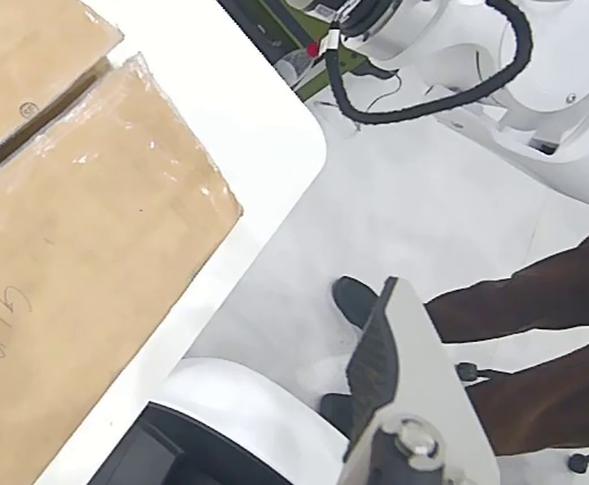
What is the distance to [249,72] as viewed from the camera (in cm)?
62.7

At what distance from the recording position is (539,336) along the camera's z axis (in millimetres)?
2023

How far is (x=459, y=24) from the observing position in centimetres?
34.1

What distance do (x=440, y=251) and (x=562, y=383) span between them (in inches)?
31.97

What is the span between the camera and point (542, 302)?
4.019 feet

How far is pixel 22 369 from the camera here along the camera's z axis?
0.228m

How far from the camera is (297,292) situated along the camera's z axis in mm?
1450

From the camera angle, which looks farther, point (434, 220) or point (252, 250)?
point (434, 220)

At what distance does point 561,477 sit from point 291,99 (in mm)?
1787

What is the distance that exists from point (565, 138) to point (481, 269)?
166.2 centimetres

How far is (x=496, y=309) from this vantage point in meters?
1.311

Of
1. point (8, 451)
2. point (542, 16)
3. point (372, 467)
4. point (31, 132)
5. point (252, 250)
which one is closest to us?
point (372, 467)

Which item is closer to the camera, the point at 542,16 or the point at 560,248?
the point at 542,16

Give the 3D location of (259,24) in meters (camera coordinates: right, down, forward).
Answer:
(-0.082, -0.542, 1.400)

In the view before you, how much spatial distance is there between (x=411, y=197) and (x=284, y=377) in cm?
79.1

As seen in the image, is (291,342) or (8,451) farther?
(291,342)

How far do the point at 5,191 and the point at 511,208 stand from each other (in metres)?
2.196

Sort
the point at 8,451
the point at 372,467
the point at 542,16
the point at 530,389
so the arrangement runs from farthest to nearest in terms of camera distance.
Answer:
the point at 530,389, the point at 542,16, the point at 8,451, the point at 372,467

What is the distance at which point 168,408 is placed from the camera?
782 mm

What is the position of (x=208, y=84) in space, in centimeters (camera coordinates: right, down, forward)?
(-8.7, -16.7, 57.9)

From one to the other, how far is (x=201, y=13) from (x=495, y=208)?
1.753 meters

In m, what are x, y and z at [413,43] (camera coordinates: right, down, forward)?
(0.066, -0.115, 0.353)

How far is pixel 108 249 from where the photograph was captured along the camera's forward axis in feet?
0.907
